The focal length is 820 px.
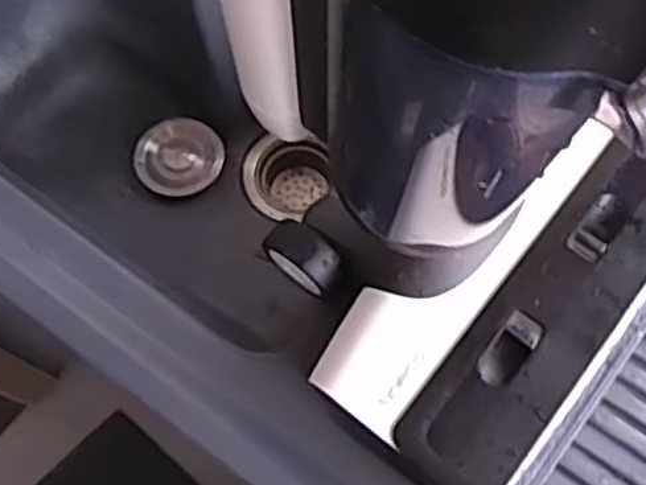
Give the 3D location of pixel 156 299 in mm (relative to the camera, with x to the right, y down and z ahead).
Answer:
(-109, 37, 555)

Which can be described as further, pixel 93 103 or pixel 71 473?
pixel 71 473

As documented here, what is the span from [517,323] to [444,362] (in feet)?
0.158

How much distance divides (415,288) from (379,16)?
0.860 feet

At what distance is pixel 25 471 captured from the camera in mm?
1403

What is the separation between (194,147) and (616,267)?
0.465 meters

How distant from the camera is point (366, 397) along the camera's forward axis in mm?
473

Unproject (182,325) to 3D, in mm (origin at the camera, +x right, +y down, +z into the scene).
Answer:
(-90, 54, 545)

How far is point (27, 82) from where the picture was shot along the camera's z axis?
0.809m

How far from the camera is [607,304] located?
1.534 feet

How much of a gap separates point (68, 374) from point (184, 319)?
3.200ft

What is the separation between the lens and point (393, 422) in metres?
0.462

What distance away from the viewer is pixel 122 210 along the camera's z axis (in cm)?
78.8

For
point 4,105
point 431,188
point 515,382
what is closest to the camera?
point 431,188

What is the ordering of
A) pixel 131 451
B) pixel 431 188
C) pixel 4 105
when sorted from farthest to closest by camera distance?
pixel 131 451 → pixel 4 105 → pixel 431 188

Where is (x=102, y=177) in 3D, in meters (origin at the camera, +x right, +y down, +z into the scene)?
(-0.235, -0.070, 0.903)

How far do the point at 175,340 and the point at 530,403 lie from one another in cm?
22.9

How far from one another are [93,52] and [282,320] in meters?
0.339

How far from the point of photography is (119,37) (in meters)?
0.845

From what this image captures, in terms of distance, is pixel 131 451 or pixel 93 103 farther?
pixel 131 451

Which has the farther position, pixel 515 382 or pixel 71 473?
pixel 71 473

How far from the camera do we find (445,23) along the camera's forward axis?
0.229m

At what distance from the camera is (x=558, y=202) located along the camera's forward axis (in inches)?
19.44
